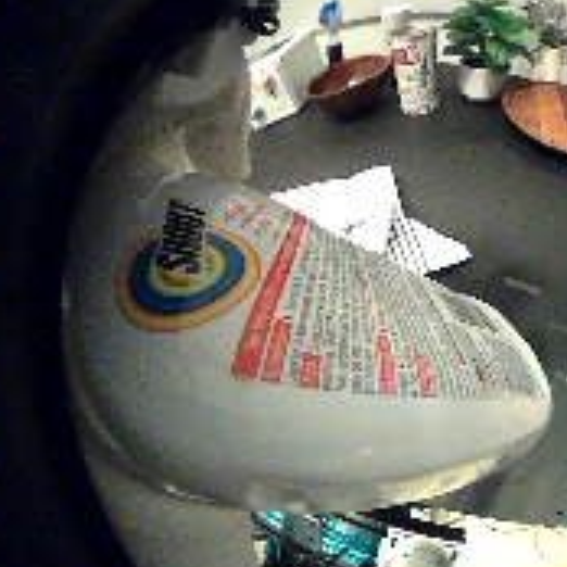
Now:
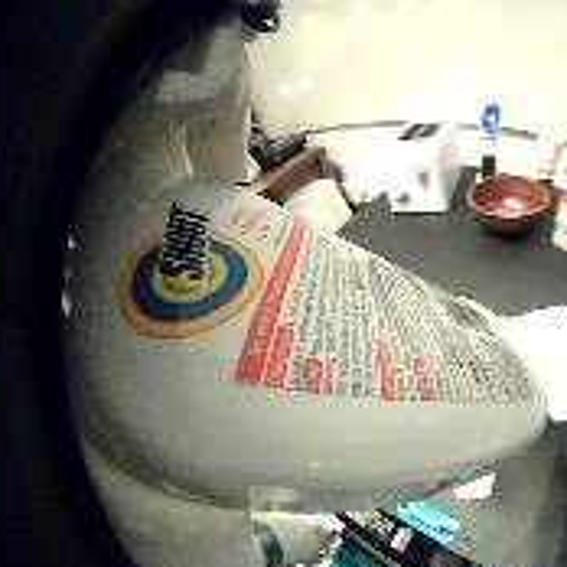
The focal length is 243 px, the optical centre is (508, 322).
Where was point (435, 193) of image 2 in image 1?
[284, 99]
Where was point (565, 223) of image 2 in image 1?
[403, 84]
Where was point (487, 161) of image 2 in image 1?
[332, 53]
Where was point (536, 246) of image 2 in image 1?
[381, 119]
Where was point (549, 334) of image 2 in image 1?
[348, 194]
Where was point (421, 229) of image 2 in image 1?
[272, 138]
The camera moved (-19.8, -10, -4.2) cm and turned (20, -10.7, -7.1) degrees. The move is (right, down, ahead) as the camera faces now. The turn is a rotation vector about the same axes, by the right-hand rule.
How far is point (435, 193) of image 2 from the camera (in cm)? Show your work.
Match in image 1: (284, 99)
Lens distortion: too large to triangulate
Estimated depth ~ 56.3 cm
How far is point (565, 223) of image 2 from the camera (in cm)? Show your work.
Match in image 1: (403, 84)
Lens distortion: too large to triangulate
Estimated depth ~ 49.8 cm
